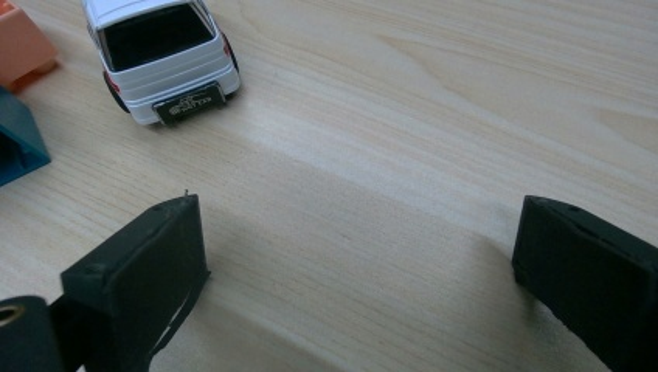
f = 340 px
Prompt: From the camera's viewpoint, is the surface at column 602, row 213 closer in than the surface at column 61, row 89?
Options: No | Yes
Response: Yes

Prompt: Roughly how far is the surface at column 61, row 89 from the white toy car at pixel column 159, row 53 in the actual scene?
Options: 23.4 centimeters | 5.9 centimeters | 11.7 centimeters
Response: 5.9 centimeters

Prompt: I want to know how far the white toy car at pixel column 159, row 53 is from the camera.
Options: 18.0 centimeters | 10.3 centimeters
Response: 10.3 centimeters

Prompt: For the log: distance between the surface at column 249, row 309 and the surface at column 263, row 141?
Options: 8.1 centimeters | 5.6 centimeters | 11.7 centimeters
Response: 5.6 centimeters

